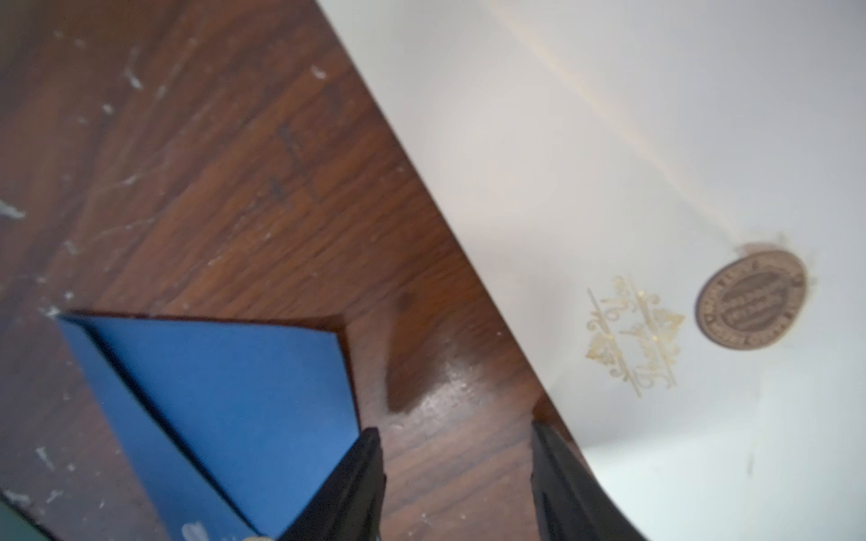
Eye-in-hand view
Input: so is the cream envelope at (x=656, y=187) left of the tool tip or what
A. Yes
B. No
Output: B. No
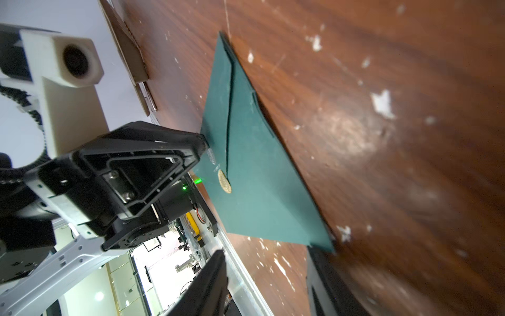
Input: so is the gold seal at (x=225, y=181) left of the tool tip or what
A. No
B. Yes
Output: B. Yes
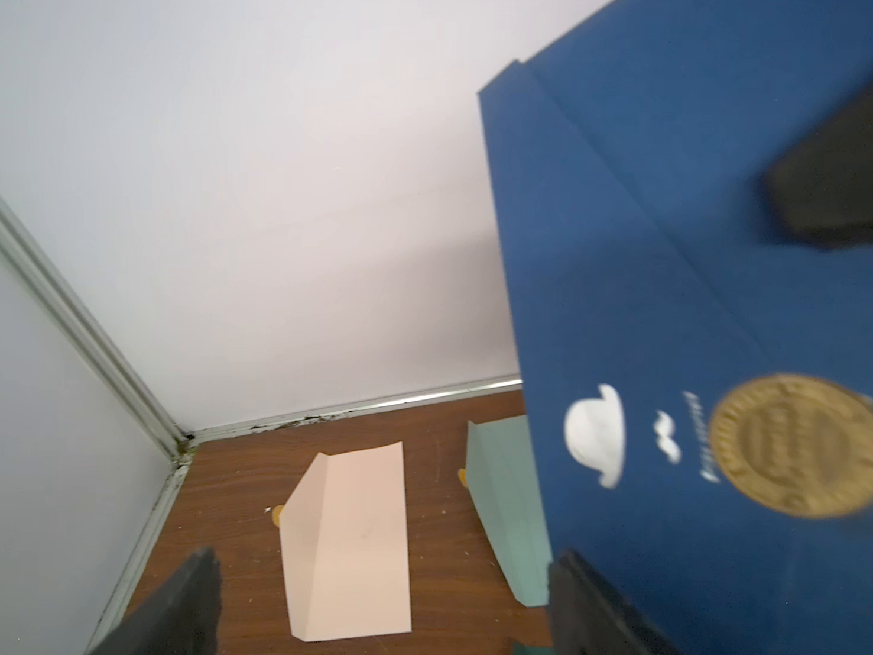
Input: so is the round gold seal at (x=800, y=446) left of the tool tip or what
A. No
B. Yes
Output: A. No
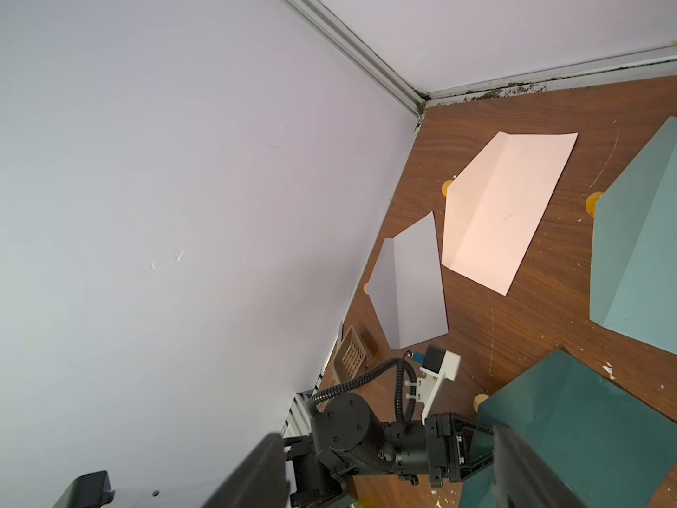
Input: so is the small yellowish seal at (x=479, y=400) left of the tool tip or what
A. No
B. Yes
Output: A. No
